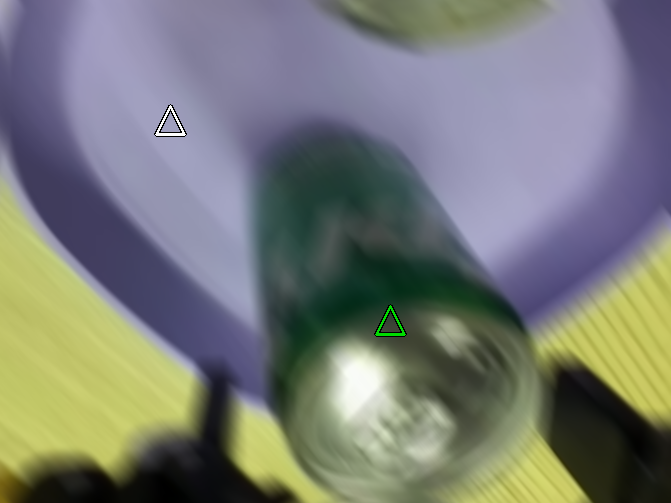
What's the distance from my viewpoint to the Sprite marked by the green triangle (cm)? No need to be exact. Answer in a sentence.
From the viewpoint of this photo, the Sprite marked by the green triangle is 13 cm away.
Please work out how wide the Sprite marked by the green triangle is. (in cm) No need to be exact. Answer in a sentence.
In reality, the Sprite marked by the green triangle is 5 cm wide.
